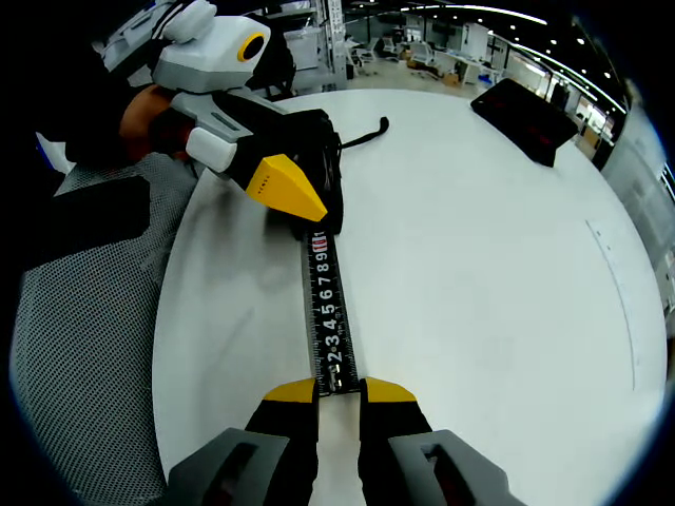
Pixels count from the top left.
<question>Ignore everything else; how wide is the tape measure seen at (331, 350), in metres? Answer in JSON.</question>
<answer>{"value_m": 0.023}</answer>
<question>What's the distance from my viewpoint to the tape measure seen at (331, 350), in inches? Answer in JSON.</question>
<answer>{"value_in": 4.5}</answer>
